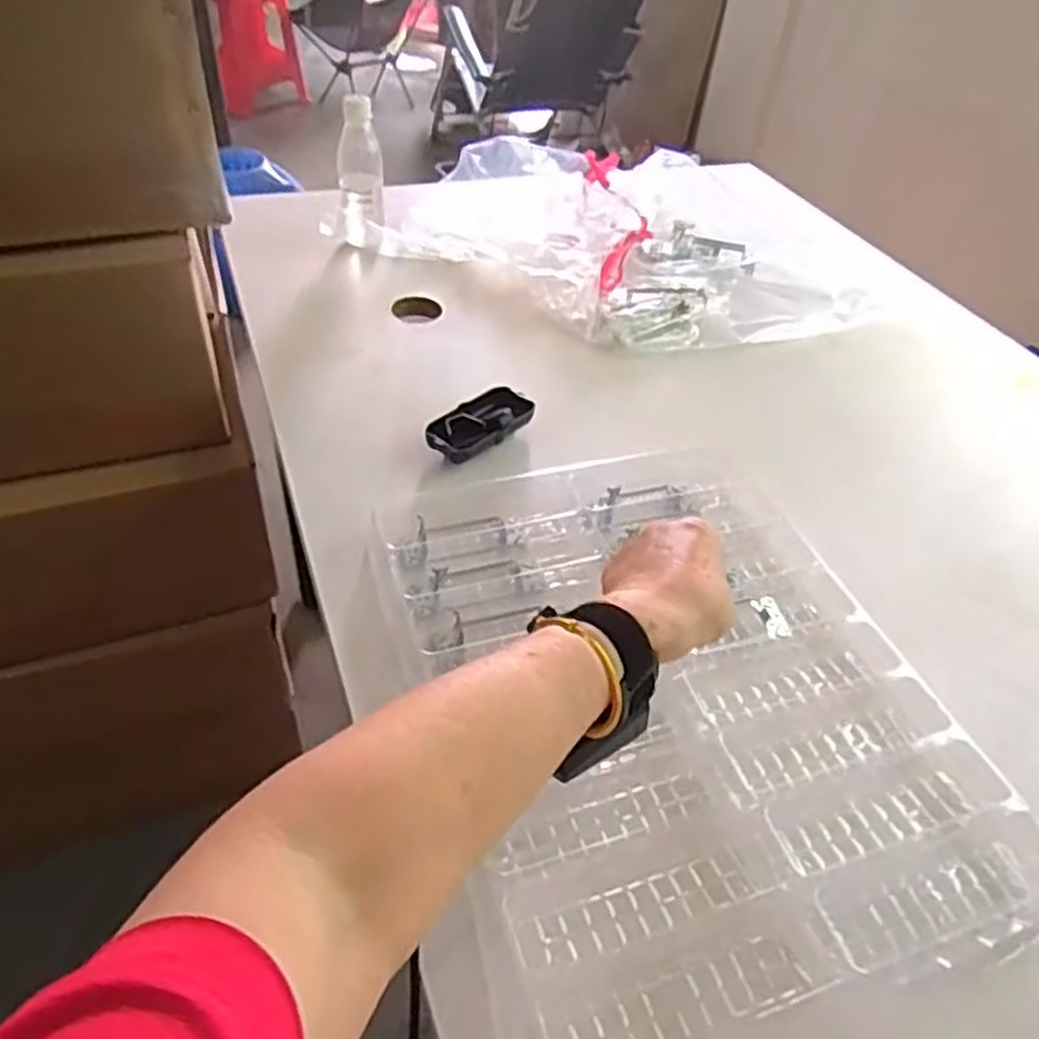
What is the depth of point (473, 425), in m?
0.73
